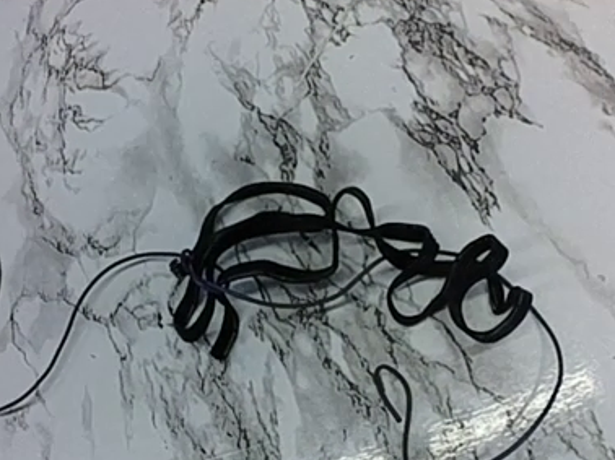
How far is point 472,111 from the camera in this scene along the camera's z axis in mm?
254

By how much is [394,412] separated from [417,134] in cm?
12.5

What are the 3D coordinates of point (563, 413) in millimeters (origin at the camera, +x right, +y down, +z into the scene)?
(101, 70, 196)

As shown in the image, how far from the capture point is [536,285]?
218mm

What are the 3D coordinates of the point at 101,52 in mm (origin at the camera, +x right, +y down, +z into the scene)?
(-124, -109, 315)

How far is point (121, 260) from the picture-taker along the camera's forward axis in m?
0.249

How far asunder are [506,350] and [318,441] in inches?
3.28

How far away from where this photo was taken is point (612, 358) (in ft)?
0.658

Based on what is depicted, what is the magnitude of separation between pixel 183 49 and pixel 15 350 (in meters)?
0.185

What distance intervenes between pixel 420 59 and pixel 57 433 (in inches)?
9.88

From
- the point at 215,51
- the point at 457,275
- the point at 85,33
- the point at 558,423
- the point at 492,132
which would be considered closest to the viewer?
the point at 558,423

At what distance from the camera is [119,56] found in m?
0.310

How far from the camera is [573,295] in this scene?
0.213m

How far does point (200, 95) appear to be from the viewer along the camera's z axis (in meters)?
0.285

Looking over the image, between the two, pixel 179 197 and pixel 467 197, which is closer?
pixel 467 197

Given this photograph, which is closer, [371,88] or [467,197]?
[467,197]

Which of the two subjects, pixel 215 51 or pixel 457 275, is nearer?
pixel 457 275

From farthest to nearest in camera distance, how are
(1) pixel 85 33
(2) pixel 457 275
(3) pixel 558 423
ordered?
(1) pixel 85 33
(2) pixel 457 275
(3) pixel 558 423

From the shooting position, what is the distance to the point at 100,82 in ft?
0.999

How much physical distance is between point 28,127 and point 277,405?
0.221 metres

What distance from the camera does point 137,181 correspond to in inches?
10.69

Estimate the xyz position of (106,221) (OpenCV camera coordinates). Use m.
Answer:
(-0.099, -0.005, 0.266)

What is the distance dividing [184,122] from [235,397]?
14.1 cm
